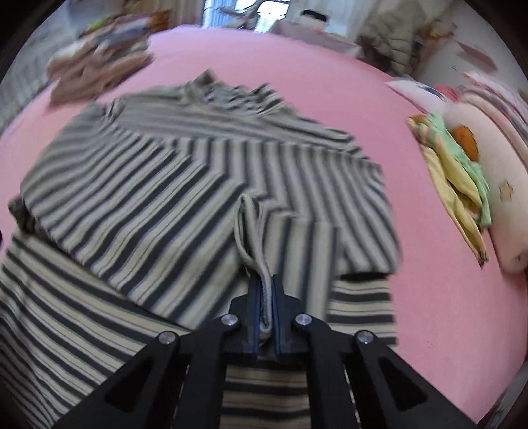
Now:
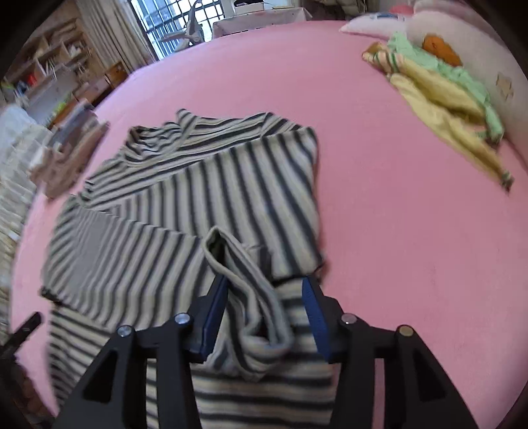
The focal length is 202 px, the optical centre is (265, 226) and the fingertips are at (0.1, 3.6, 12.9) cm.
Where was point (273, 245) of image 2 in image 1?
[352, 243]
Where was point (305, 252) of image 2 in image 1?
[379, 257]
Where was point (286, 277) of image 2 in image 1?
[365, 271]
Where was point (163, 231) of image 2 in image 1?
[233, 185]
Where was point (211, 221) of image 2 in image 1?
[290, 202]
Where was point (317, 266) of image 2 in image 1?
[388, 271]
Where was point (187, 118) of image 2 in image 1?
[273, 96]
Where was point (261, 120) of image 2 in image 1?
[344, 138]
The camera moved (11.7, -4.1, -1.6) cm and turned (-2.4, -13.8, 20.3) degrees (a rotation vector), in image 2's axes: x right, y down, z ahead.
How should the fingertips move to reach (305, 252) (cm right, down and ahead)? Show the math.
Same point in image 1: (379, 257)
Lens distortion: too large to triangulate
Depth by eye ~ 14.3 cm
Right of the camera = (x - centre x) * depth / focal length = (305 - 265) * 14.3 / 202 = 2.8 cm
Down from the camera = (y - centre y) * depth / focal length = (252 - 226) * 14.3 / 202 = 1.8 cm
Offset = (right, down, depth) - fingertips = (2.8, 1.8, 14.3) - (0.1, 3.6, 12.9) = (2.7, -1.8, 1.4) cm
Is that point where the fingertips would close? no
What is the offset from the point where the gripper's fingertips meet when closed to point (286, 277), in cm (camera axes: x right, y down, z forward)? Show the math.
Same point in image 1: (365, 271)
Lens distortion: too large to triangulate
Depth by eye ~ 13.9 cm
Right of the camera = (x - centre x) * depth / focal length = (286 - 265) * 13.9 / 202 = 1.4 cm
Down from the camera = (y - centre y) * depth / focal length = (277 - 226) * 13.9 / 202 = 3.5 cm
Offset = (right, down, depth) - fingertips = (1.4, 3.5, 13.9) - (0.1, 3.6, 12.9) = (1.3, -0.1, 1.0) cm
Is that point where the fingertips would close? maybe
